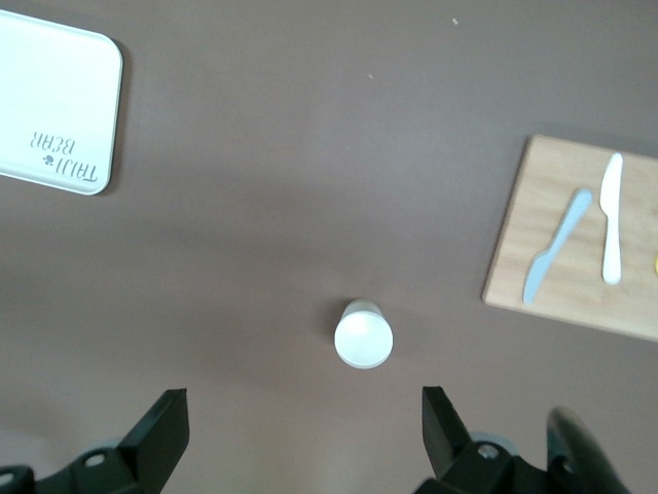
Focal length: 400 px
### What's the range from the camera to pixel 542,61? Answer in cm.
51.2 cm

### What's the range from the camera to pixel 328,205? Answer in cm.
56.6 cm

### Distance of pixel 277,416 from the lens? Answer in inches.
25.1 in

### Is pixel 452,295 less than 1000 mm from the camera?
yes

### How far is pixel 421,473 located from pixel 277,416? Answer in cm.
25.2 cm

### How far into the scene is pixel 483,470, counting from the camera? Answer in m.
0.096 m

